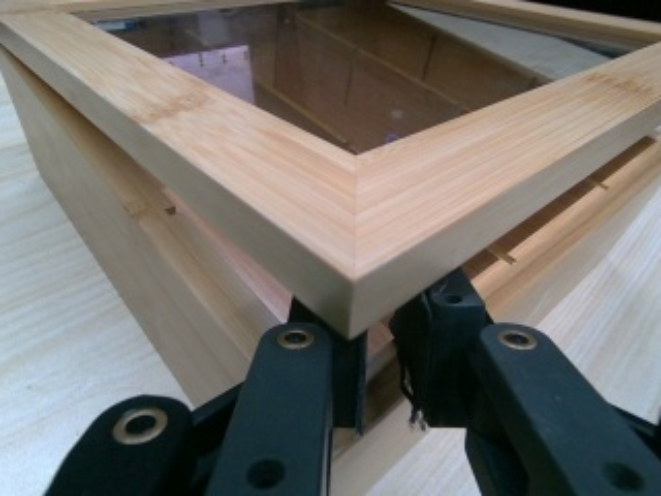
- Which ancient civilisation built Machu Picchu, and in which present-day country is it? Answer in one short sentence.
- The Inca built Machu Picchu, in what is now Peru.
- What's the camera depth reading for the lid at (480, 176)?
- 83 mm
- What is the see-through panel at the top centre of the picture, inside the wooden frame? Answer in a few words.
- A clear window in the lid
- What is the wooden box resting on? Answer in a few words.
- A pale wood-grain surface
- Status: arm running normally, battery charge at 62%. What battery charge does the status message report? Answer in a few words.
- 62%
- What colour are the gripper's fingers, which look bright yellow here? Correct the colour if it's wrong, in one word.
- Black
